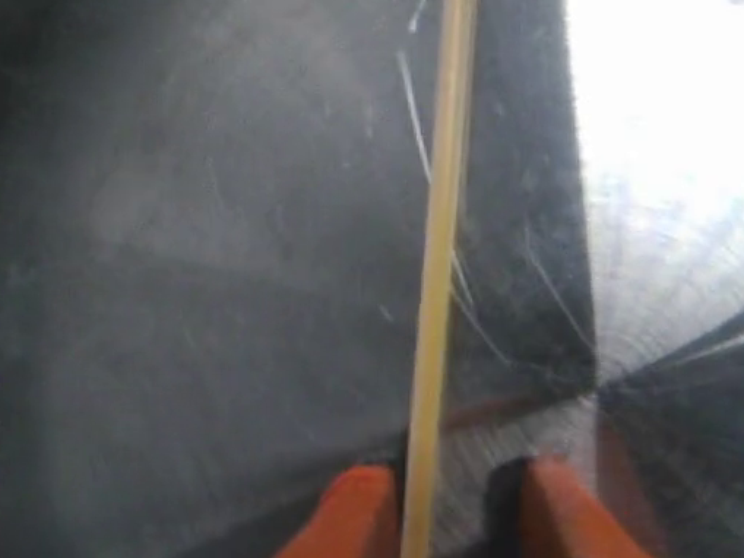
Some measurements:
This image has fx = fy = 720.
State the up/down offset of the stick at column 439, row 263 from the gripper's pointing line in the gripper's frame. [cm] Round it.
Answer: According to the wrist camera, the stick at column 439, row 263 sits relative to the claw's center line at 4 cm up.
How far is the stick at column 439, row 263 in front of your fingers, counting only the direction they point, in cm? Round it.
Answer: The forward distance from the fingertips along the tool axis to the stick at column 439, row 263 is 2 cm.
